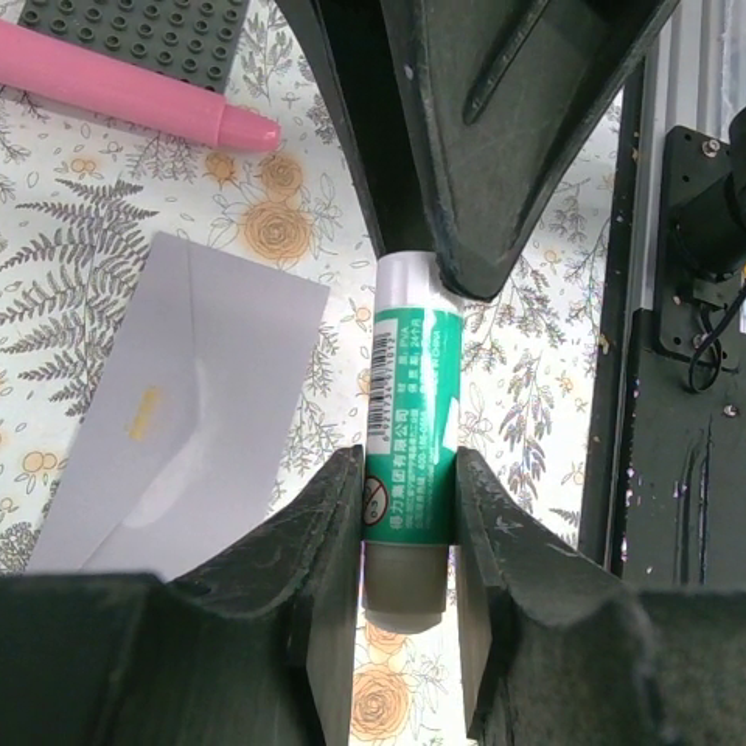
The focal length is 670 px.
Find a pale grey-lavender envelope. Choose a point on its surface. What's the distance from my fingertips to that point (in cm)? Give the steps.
Where the fingertips would meet: pixel (408, 464), depth ~ 14.9 cm
Pale grey-lavender envelope: pixel (165, 490), depth ~ 37.0 cm
Ahead = object depth - fingertip depth = 37.0 - 14.9 = 22.1 cm
Right of the fingertips ~ -13.8 cm
Down from the fingertips ~ 4.2 cm
Total distance = sqrt(ahead**2 + right**2 + down**2) = sqrt(22.1**2 + (-13.8)**2 + 4.2**2) = 26.4 cm
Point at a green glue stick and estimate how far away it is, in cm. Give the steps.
Location: (417, 310)
Edges: (402, 633), (420, 253)
Span in the image = sqrt((420 - 402)**2 + (633 - 253)**2) = 380 px
Physical span ~ 7.7 cm
Depth = focal length * physical span / span in the image = 670 * 7.7 / 380 = 13.6 cm
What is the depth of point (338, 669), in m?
0.097
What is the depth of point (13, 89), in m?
0.406
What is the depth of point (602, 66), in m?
0.141
